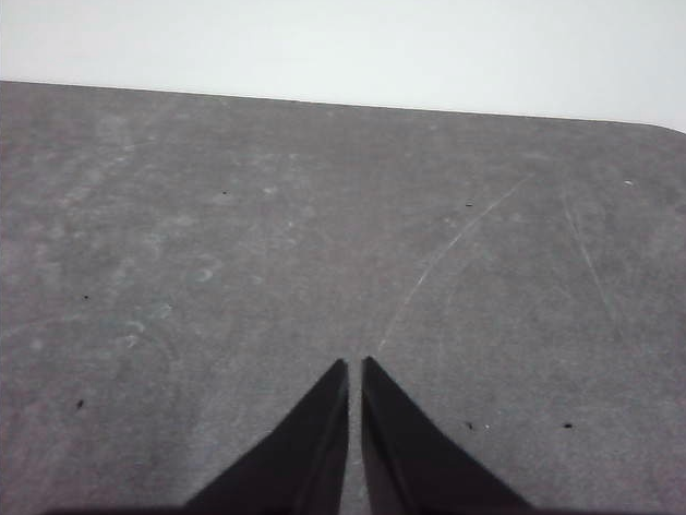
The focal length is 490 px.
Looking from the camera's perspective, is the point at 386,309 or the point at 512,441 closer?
the point at 512,441

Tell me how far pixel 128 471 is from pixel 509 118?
0.651m

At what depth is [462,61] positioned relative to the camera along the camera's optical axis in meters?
0.663

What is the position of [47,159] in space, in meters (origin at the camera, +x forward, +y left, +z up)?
(0.475, 0.281, 0.093)

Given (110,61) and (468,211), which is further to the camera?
(110,61)

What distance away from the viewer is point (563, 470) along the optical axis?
237 mm

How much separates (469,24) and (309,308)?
496 mm

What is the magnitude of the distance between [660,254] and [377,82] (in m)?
0.419

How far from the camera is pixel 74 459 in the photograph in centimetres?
22.3

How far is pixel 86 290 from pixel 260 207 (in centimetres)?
15.7

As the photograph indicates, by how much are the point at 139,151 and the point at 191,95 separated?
0.199m

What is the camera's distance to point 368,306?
0.330 m

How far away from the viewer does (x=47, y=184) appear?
434 millimetres

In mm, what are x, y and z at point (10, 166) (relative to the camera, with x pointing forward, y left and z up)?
(458, 305, 84)

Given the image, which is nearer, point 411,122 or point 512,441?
point 512,441

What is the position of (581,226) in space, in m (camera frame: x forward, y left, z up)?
(0.447, -0.218, 0.028)

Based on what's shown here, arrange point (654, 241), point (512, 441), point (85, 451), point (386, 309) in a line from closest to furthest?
point (85, 451), point (512, 441), point (386, 309), point (654, 241)

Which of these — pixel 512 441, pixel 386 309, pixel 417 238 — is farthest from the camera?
pixel 417 238

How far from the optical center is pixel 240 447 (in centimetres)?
23.5

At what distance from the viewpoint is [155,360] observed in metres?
0.275

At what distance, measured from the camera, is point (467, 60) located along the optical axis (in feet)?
2.176

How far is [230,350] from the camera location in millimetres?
287

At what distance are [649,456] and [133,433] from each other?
25.6 cm
